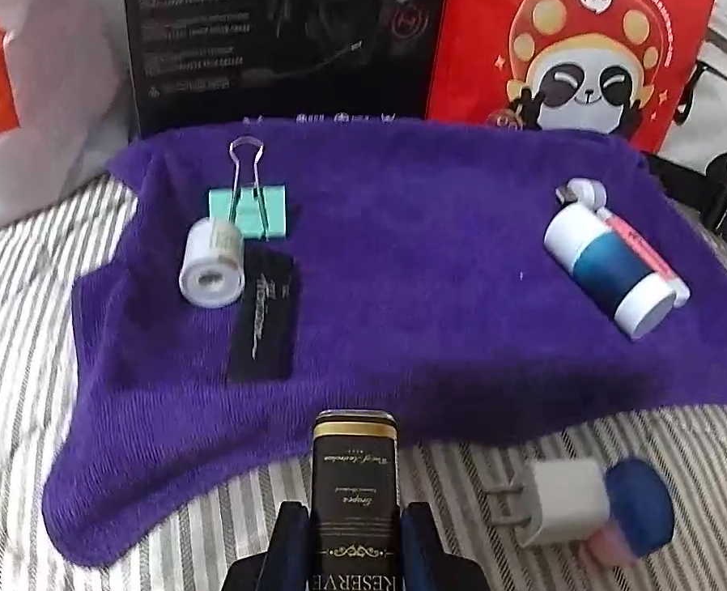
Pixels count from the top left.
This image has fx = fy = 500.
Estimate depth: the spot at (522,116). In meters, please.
0.349 m
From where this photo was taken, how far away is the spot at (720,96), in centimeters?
34.2 cm
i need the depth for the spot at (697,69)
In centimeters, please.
34.4 cm
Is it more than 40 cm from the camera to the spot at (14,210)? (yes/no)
No
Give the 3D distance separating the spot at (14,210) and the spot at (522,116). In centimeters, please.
36.2 cm
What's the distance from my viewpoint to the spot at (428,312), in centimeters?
23.4 cm
